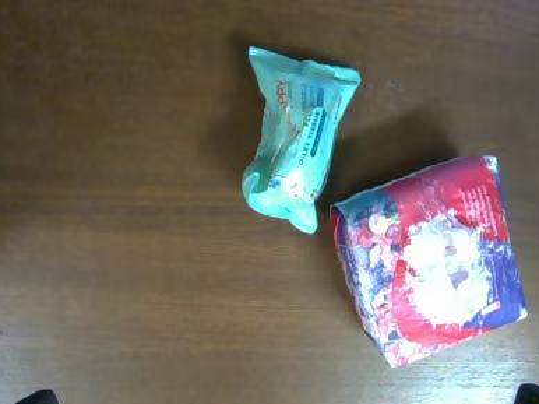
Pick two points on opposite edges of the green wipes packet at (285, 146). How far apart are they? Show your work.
Real size ≈ 11.4 cm
Endpoints: (270, 215), (305, 60)
Size in pixels = √((305 − 270)² + (215 − 60)²) = 159 px
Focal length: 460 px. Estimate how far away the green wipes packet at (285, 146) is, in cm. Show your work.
Depth = focal length × real size ÷ size in pixels = 460 × 11.4 ÷ 159 = 33.0 cm
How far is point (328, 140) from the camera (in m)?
0.319
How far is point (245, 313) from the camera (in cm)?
37.6
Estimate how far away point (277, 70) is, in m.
0.316
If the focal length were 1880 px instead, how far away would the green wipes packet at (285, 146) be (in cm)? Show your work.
Depth = focal length × real size ÷ size in pixels = 1880 × 11.4 ÷ 159 = 134.8 cm
